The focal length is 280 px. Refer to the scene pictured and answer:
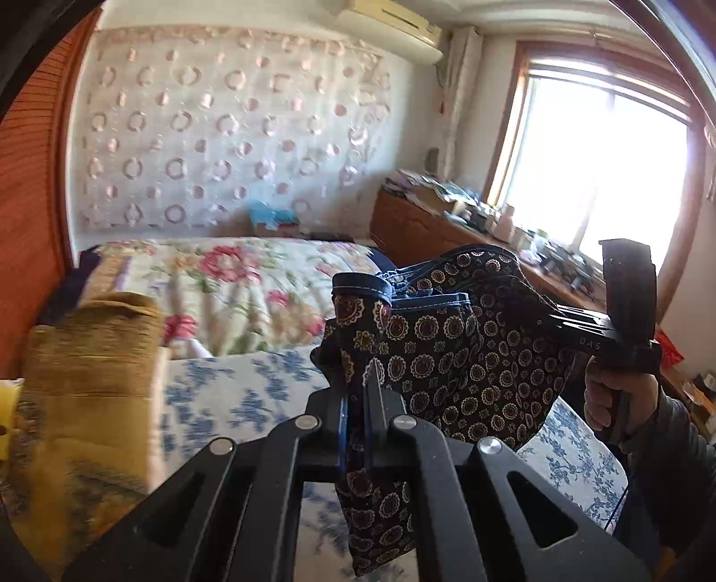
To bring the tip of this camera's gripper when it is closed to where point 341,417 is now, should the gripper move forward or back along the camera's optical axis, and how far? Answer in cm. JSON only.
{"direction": "back", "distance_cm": 4.8}

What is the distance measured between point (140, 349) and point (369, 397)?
0.732 feet

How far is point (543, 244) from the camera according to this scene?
135.5cm

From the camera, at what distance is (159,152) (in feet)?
4.077

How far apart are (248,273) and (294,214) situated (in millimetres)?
1062

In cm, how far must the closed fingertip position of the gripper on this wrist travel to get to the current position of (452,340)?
7.1

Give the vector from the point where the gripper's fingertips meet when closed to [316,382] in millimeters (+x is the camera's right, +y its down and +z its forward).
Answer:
(-45, 64, 173)

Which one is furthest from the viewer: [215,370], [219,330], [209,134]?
[209,134]

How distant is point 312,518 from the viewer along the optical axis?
6.58 inches

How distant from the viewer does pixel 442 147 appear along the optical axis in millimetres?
1877

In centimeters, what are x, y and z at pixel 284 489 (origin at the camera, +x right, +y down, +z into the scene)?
(-1.7, 4.6, 5.1)

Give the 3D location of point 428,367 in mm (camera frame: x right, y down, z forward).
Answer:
(44, 43, 159)

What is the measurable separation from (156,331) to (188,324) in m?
0.522

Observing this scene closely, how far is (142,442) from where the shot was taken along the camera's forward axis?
0.445ft

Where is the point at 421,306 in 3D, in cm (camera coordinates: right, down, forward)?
(3.9, 0.6, 16.1)

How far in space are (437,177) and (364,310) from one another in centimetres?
220.3

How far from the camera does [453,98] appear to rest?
1.618 m

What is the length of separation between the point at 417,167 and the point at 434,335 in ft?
7.962

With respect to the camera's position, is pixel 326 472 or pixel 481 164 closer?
pixel 326 472

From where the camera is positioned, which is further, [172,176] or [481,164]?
[481,164]

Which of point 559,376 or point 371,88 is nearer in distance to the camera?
point 559,376

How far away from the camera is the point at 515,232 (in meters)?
1.447

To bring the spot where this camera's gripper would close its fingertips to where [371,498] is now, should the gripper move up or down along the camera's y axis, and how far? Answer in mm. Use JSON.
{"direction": "down", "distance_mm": 60}

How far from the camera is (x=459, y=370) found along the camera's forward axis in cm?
17.3

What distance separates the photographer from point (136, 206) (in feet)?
4.382

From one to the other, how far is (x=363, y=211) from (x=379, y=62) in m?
1.281

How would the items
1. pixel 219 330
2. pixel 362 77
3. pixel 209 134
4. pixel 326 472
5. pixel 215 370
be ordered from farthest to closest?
pixel 362 77
pixel 209 134
pixel 219 330
pixel 215 370
pixel 326 472
